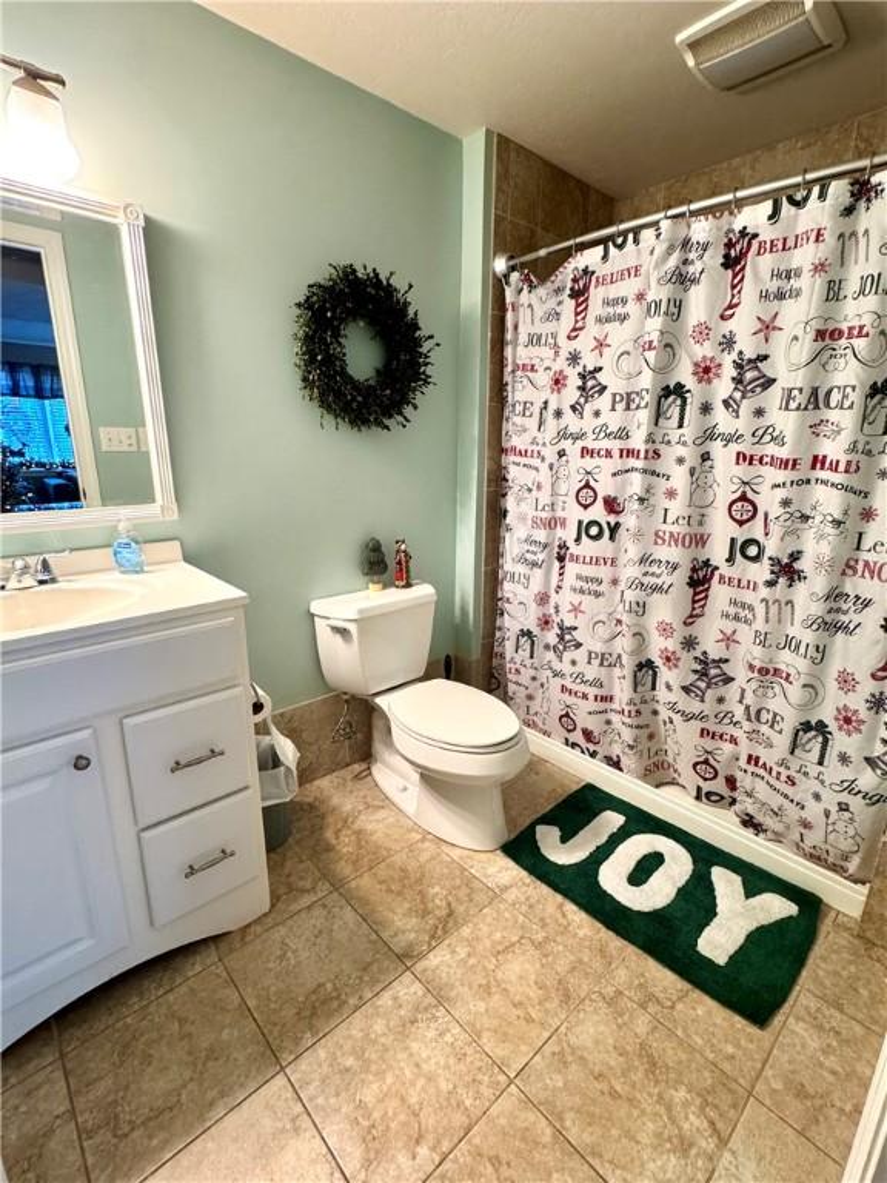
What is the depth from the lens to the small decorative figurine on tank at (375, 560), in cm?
193.5
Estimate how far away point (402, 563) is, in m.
1.985
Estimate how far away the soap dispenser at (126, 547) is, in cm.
139.6
